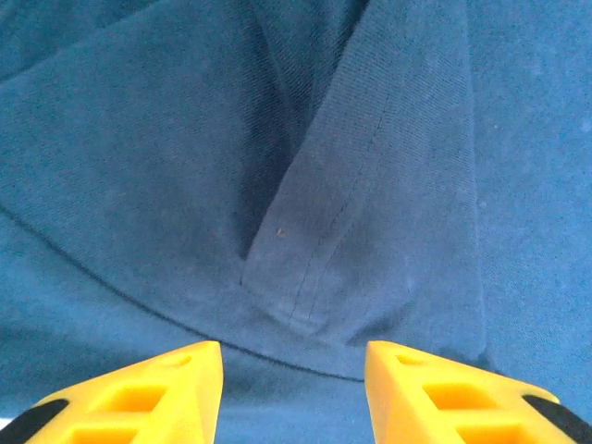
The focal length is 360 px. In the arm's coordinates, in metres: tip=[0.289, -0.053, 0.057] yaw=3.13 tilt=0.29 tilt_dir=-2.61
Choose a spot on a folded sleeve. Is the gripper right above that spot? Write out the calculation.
Folded sleeve: pixel (314, 240)
Going straight down, the gripper lands at: (271, 304)
Offset right in the picture ≈ 0.014 m
Offset up in the picture ≈ 0.021 m
Picture right, in the arm's axes = (cos(yaw), sin(yaw)) = (cos(3.13), sin(3.13)) = (-1.000, 0.012)
Picture up, in the arm's axes = (-sin(yaw), cos(yaw)) = (-0.012, -1.000)
Move = offset right × picture right + offset up × picture up = 0.014 × (-1.000, 0.012) + 0.021 × (-0.012, -1.000) = (-0.014, -0.021) m
New position = tip + move = (0.289, -0.053) + (-0.014, -0.021) = (0.275, -0.074) m
Length of the move = √((-0.014)² + (-0.021)²) = 0.025 m
Lined up (within 0.02 m)? 0.025 ≥ 0.02, so no
